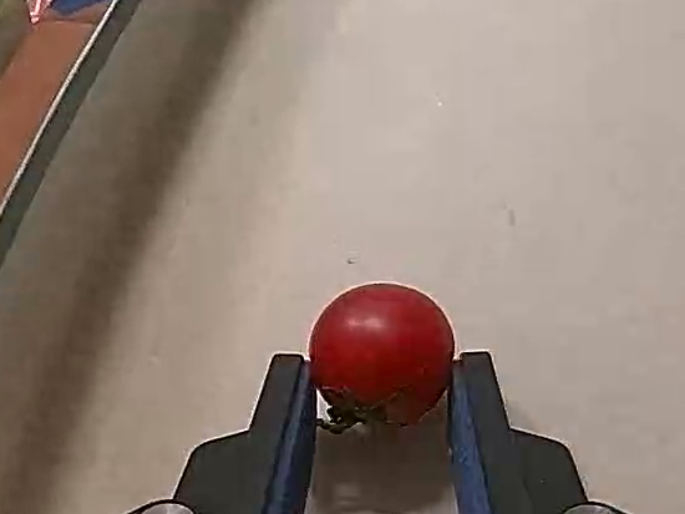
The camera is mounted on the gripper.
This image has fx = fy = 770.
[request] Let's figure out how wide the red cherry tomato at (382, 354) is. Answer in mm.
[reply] 23
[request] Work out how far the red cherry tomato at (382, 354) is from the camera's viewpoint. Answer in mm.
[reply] 114
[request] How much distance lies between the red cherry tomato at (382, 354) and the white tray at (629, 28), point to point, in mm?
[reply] 103
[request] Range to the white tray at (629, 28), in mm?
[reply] 172
